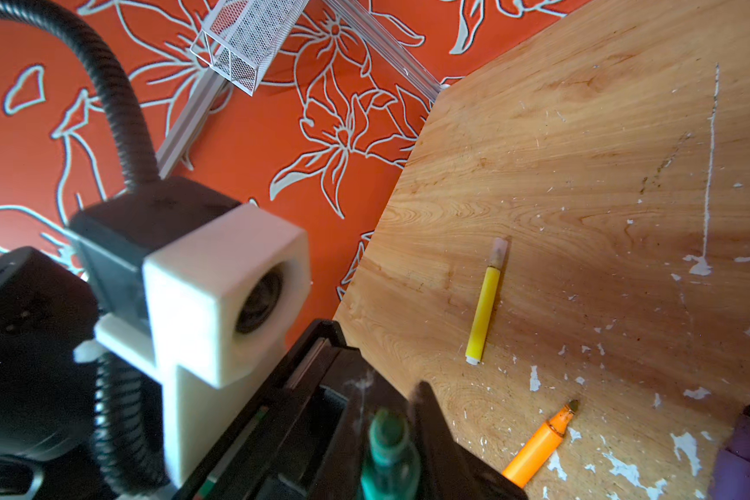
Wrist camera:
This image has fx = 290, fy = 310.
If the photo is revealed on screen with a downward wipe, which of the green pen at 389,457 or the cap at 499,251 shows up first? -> the cap
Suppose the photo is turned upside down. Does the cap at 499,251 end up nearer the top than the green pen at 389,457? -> no
